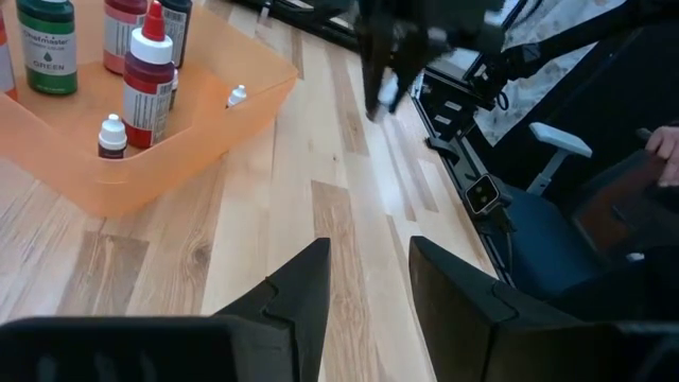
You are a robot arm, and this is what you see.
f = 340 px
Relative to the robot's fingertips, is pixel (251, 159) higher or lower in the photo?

higher

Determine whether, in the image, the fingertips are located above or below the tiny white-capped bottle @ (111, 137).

below

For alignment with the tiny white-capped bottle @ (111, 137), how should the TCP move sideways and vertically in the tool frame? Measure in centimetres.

left 18.2 cm, then up 0.9 cm

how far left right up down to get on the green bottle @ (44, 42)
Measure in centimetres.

left 24.8 cm, then up 7.6 cm

